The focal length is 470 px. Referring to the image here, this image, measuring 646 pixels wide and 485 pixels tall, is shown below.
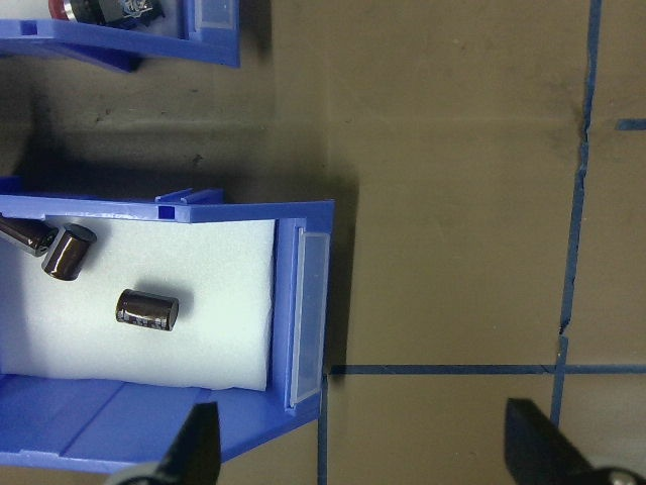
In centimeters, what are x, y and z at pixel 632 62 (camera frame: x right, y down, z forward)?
(26.7, -15.7, 40.5)

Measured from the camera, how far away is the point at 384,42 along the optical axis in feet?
1.327

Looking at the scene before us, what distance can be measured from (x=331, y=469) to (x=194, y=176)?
0.329 meters

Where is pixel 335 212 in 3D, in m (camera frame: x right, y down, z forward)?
(0.008, -0.027, 0.435)

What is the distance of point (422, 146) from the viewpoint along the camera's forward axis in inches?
16.60

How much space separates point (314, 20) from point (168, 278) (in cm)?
25.9

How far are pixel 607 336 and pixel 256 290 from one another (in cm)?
34.3

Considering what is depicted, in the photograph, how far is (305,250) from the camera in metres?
0.371

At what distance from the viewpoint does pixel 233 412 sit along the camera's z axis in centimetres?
40.2

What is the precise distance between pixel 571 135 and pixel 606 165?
43 millimetres

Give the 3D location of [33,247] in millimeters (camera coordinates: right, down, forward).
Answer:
(-243, 4, 386)

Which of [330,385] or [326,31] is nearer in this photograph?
[326,31]

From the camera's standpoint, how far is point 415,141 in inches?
16.57

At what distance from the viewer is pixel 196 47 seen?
1.124ft

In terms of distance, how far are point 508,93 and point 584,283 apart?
7.65 inches

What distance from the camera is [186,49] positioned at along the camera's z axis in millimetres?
338

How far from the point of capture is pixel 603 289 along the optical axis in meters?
0.446

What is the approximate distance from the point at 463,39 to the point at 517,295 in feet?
0.786

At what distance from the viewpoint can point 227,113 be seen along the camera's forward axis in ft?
1.370
